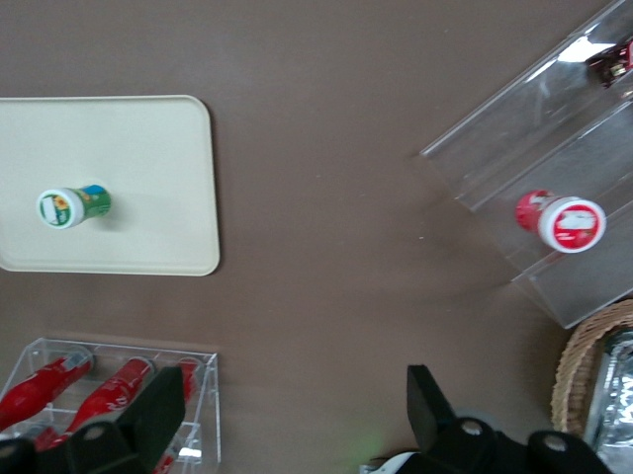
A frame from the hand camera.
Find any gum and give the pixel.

(x=70, y=204)

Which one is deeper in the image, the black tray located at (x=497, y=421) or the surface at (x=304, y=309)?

No black tray in this image.

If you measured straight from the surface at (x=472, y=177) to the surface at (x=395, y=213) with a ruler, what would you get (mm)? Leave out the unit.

118

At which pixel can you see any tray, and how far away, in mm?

(x=149, y=147), 557 mm

